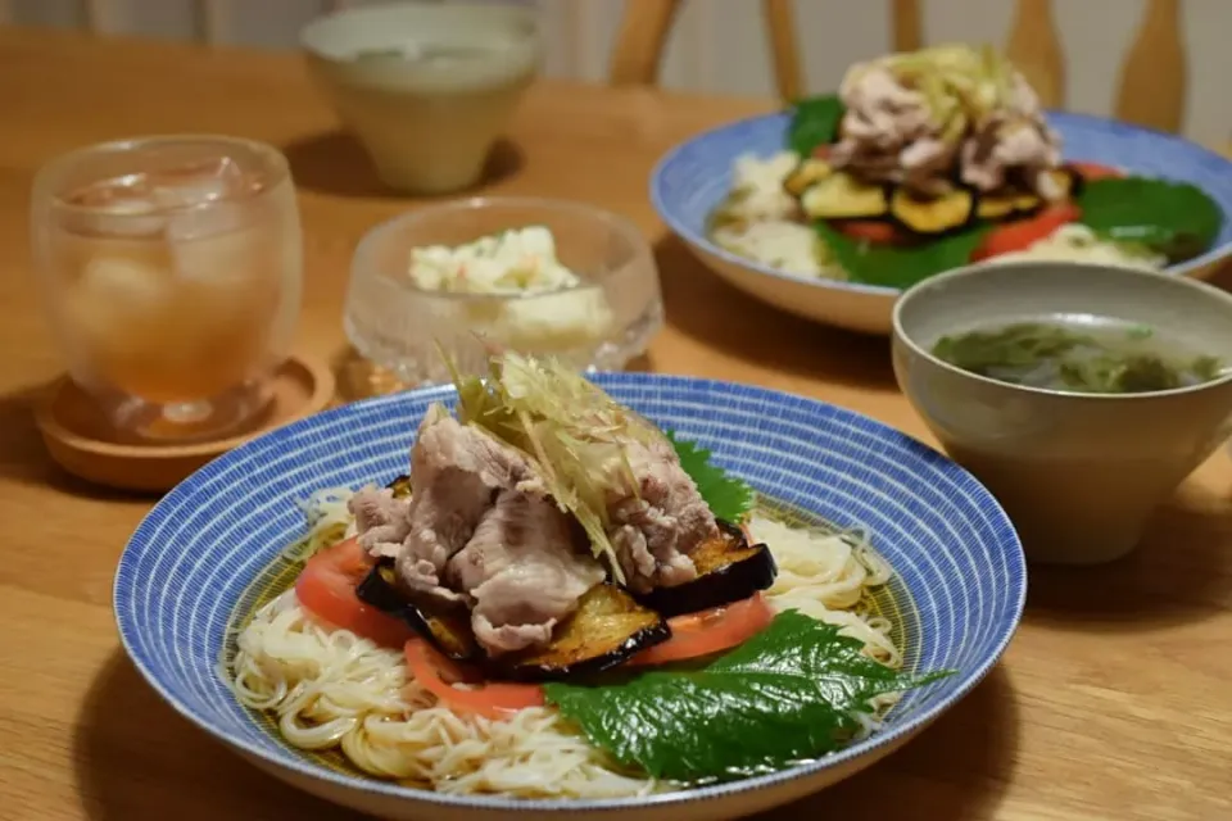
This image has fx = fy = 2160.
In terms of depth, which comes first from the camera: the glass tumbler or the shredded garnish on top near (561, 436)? the shredded garnish on top
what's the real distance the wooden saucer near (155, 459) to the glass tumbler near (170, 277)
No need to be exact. about 6 centimetres
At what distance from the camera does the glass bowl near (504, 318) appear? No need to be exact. about 70 centimetres
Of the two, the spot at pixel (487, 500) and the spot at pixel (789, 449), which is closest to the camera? the spot at pixel (487, 500)
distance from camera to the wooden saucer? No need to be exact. about 65 centimetres
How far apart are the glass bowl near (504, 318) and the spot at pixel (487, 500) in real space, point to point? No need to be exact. about 17 centimetres
